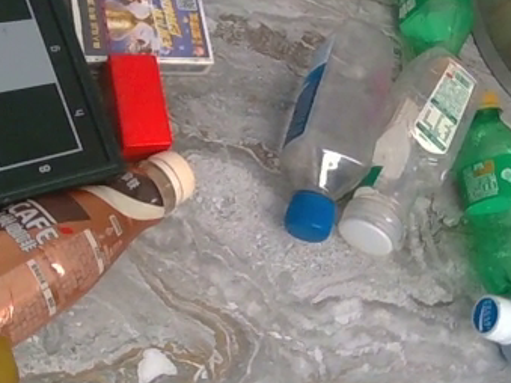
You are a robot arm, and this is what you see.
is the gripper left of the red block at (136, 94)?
No.

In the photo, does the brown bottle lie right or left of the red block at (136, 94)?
Left.

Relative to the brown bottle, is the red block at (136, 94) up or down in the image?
Up.

